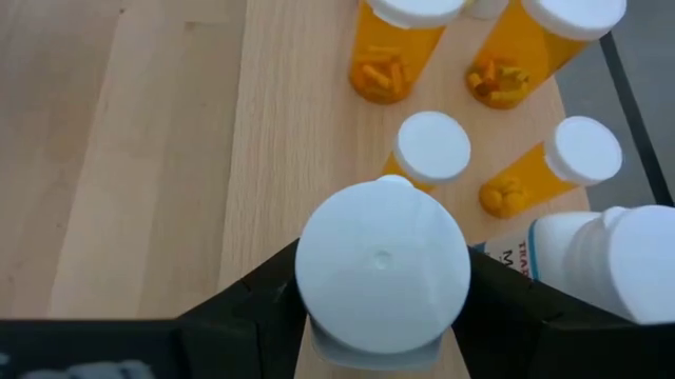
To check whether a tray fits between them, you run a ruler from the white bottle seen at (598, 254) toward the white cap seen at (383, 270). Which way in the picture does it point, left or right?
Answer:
Left.
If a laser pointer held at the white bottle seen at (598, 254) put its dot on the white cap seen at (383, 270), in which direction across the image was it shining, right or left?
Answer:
Left.
